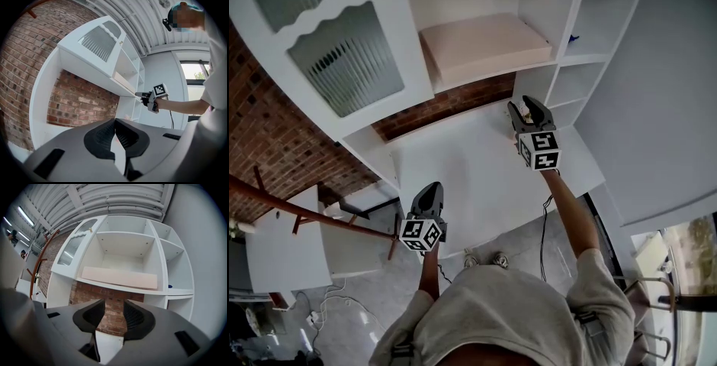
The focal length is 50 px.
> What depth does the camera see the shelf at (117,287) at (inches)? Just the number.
7.5
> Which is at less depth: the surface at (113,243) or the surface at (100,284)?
surface at (100,284)
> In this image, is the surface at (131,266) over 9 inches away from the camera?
yes
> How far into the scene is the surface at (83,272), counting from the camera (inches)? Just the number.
8.9
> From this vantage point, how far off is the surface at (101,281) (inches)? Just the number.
8.0
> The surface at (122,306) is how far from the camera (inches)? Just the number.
17.2
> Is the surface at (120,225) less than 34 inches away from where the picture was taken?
yes
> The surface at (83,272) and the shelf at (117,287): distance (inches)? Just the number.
6.6
